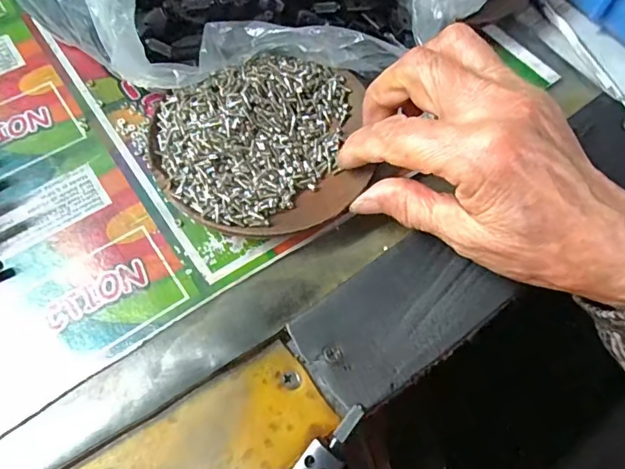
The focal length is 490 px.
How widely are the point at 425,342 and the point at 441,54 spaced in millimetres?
122

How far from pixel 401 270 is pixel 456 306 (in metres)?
0.029

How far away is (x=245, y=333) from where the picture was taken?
0.215m

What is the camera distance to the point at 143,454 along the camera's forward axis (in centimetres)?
19.5

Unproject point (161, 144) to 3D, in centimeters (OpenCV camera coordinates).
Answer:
(-7.5, -4.5, 24.5)

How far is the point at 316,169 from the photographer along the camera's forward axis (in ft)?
0.814

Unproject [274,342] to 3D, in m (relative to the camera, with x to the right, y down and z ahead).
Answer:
(-0.017, 0.047, 0.217)

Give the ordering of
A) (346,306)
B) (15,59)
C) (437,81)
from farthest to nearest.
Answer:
(15,59) > (346,306) > (437,81)

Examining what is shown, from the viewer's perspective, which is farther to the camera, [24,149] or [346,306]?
[24,149]

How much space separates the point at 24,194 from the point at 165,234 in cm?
7.7

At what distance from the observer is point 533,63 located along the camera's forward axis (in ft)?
0.982

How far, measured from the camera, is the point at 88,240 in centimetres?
23.8

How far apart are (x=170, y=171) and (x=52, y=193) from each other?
64 millimetres

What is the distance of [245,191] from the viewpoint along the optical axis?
234mm

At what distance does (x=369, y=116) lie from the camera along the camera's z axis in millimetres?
232

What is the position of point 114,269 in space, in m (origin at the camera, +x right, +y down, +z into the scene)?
(-0.093, 0.017, 0.231)

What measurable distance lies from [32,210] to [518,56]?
289 mm

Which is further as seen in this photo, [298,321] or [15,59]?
[15,59]

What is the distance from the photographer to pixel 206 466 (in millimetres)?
194

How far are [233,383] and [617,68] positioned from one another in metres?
0.292

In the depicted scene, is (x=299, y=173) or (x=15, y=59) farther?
(x=15, y=59)

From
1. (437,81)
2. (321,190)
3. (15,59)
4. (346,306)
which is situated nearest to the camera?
(437,81)

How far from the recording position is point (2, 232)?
23.7 cm
